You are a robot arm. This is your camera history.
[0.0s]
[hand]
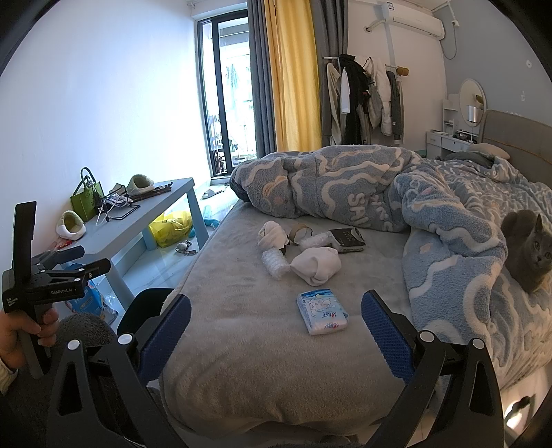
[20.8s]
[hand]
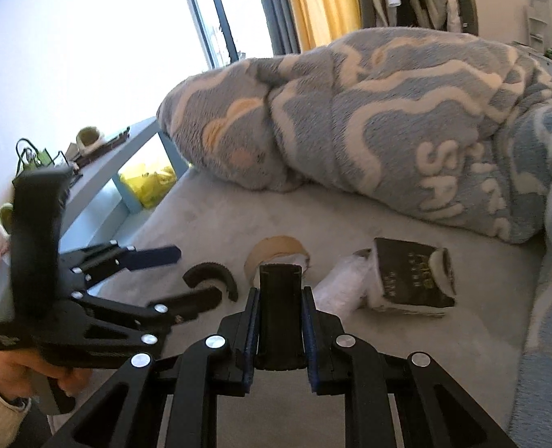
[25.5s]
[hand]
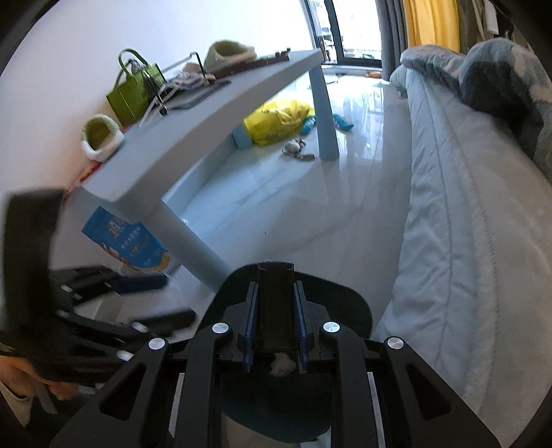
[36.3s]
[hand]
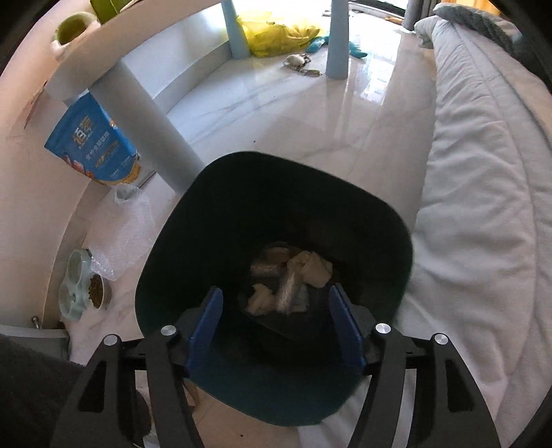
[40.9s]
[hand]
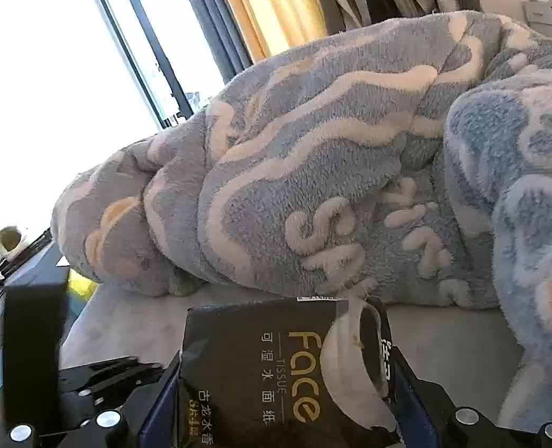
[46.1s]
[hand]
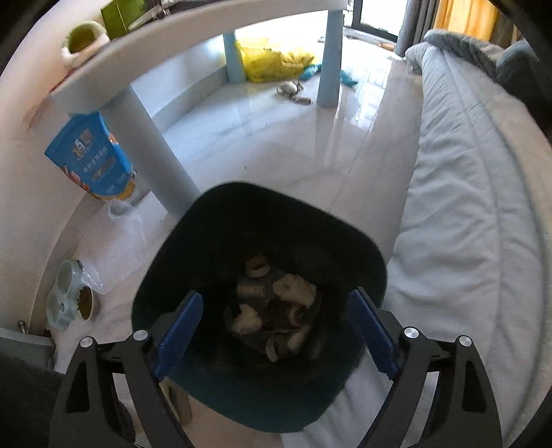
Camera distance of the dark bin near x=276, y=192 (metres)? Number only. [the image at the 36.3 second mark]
0.251
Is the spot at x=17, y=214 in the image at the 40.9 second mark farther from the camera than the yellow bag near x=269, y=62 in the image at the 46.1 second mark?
Yes.
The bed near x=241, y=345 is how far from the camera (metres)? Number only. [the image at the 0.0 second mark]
0.250
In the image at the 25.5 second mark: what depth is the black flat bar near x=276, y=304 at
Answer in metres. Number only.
0.103
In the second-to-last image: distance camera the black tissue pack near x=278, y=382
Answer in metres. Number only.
0.095
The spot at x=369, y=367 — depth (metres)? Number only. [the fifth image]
0.094
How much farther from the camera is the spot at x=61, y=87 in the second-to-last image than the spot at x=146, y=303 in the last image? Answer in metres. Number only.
1.211
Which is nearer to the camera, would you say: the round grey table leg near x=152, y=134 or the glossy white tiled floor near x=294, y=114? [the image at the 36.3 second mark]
round grey table leg
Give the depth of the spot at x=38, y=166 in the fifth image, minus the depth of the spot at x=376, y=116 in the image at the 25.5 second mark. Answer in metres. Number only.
0.263
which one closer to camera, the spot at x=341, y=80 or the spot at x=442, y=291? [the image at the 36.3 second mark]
spot at x=442, y=291
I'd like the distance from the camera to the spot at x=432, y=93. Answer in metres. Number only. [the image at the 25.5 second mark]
0.283
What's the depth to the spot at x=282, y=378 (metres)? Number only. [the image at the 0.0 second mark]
0.210
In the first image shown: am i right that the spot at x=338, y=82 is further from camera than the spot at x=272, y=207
Yes.
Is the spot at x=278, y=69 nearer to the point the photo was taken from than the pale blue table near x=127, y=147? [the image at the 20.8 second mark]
Yes.
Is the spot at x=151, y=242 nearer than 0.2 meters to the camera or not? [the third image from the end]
No.
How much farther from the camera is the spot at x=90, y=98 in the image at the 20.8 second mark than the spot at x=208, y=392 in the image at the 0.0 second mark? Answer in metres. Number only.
0.689
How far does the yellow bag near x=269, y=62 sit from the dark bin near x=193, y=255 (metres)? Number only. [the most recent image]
0.893
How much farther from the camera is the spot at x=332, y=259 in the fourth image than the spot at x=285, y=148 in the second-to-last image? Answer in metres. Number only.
0.129
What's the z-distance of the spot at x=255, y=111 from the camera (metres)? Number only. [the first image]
1.891
